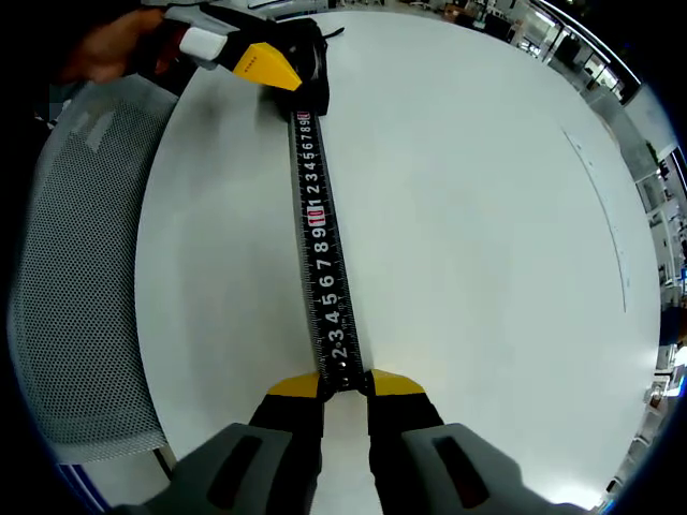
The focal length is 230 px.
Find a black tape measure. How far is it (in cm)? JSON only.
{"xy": [323, 268], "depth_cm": 12.4}
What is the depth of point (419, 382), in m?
0.125
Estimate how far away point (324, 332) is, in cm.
11.5
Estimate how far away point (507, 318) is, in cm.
13.2
